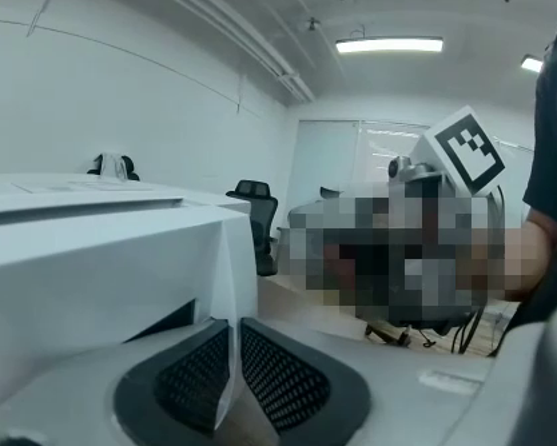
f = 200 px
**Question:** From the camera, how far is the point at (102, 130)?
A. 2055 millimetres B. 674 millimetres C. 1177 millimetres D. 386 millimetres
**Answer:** C

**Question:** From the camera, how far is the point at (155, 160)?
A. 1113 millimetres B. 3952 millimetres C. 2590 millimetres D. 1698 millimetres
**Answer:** D

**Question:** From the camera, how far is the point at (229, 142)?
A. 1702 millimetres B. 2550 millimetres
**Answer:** B

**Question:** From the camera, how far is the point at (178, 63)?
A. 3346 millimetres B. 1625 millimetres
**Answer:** B

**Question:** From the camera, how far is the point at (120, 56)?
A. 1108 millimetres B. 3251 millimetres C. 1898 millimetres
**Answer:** A

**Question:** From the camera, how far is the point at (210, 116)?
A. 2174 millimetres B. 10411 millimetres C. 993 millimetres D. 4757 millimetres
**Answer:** A

